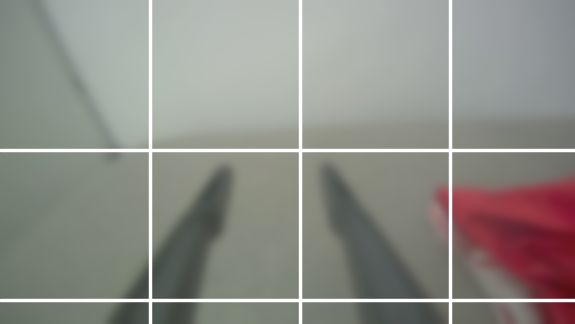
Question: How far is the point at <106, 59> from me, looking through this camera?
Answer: 595 millimetres

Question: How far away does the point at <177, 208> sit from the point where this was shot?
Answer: 272 millimetres

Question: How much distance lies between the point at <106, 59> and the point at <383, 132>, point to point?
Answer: 749 millimetres

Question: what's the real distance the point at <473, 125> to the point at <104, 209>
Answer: 607 millimetres

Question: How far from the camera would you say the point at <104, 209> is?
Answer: 289 millimetres

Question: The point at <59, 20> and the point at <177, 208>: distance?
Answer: 693 millimetres

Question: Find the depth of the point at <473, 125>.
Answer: 385 millimetres

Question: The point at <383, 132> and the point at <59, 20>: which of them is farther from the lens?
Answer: The point at <59, 20>

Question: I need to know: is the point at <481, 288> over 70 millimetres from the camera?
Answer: Yes

